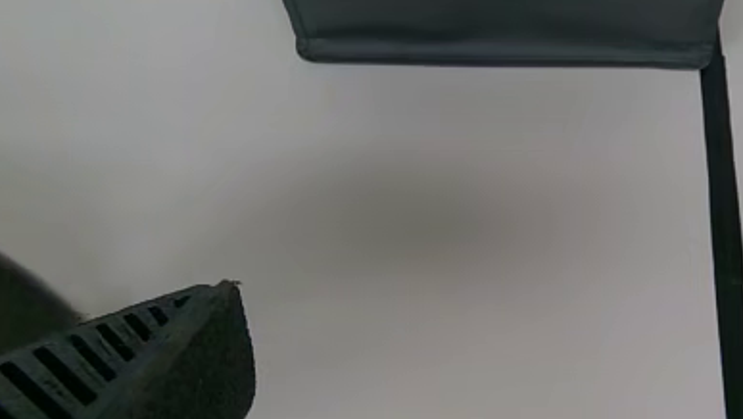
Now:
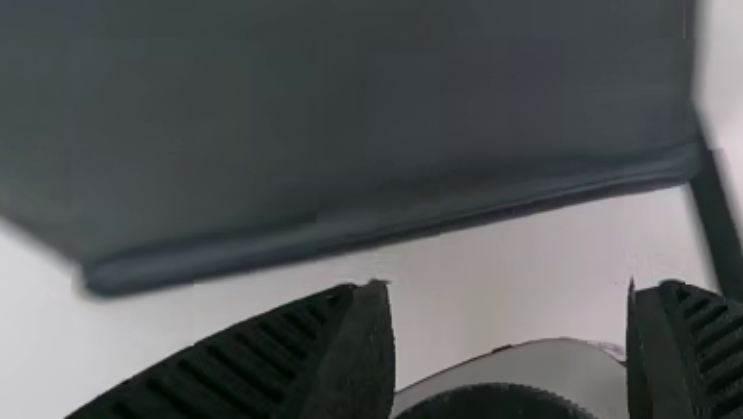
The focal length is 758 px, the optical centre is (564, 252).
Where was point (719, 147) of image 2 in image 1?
[723, 54]
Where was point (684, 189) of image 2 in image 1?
[696, 74]
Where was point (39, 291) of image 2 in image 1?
[261, 47]
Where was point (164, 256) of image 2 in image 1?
[358, 38]
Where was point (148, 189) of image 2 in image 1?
out of view
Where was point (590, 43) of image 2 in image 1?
out of view
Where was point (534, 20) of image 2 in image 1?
out of view
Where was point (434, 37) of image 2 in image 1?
out of view
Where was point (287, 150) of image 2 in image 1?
out of view
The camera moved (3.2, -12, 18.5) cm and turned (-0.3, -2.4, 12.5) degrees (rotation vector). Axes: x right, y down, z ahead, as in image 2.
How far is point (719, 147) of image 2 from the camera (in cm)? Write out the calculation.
Same point in image 1: (723, 54)
Lens distortion: small
Corrected for the turn = (723, 54) rotated by (0.3, 2.4, -12.5) degrees = (709, 15)
Disparity in y = 15 − 147 = -132 px
Pixels from centre = 15 − 252 = -237 px
Depth = (focal length × move down − pixels from centre × move ahead) / disparity = (758 × (-12) − (-237) × 18.5) / (-132) = (-9096 − (-4384.5)) / (-132) = -4711.5 / (-132) = 35.7 cm
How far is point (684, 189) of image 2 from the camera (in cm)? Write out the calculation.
Same point in image 1: (696, 74)
Lens distortion: small
Corrected for the turn = (696, 74) rotated by (0.3, 2.4, -12.5) degrees = (686, 41)
Disparity in y = 41 − 189 = -148 px
Pixels from centre = 41 − 252 = -211 px
Depth = (focal length × move down − pixels from centre × move ahead) / disparity = (758 × (-12) − (-211) × 18.5) / (-148) = (-9096 − (-3903.5)) / (-148) = -5192.5 / (-148) = 35.1 cm
